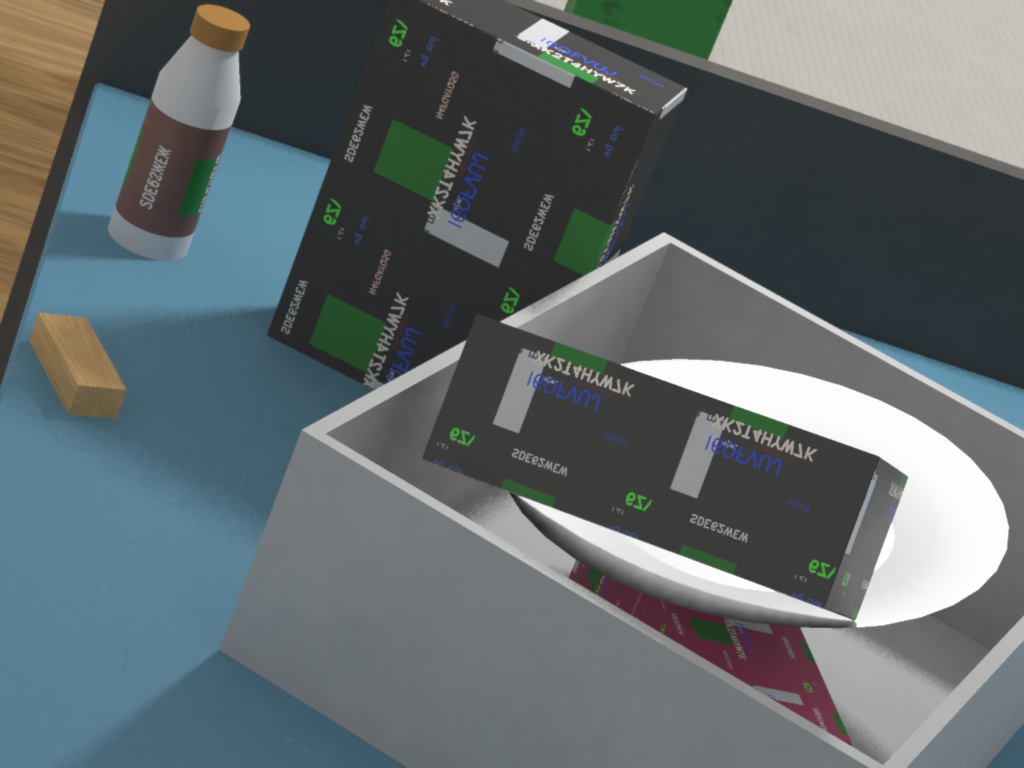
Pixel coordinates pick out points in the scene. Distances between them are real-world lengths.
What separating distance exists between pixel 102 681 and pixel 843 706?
15.93 inches

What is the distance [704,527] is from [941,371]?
0.661m

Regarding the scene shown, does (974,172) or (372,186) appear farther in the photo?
(974,172)

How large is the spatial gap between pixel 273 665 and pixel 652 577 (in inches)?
7.05

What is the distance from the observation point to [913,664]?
5.491 feet

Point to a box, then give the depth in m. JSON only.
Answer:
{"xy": [468, 183], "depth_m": 1.676}

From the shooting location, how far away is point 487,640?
139.0 centimetres

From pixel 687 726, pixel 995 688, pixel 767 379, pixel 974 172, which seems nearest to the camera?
pixel 687 726

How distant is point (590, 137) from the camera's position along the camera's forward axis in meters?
1.645

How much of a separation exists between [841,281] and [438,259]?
16.19 inches

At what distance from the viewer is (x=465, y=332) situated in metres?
1.705

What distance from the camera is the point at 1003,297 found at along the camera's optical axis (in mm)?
2030

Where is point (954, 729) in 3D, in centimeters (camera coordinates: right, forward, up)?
(19.6, 141.5, -15.3)

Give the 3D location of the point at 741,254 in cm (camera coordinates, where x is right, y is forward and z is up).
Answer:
(14.5, 201.6, 8.2)

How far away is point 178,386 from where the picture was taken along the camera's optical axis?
166.0 cm

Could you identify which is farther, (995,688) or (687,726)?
(995,688)

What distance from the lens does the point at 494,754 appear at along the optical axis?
4.607 ft

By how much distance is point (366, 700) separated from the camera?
1427 mm
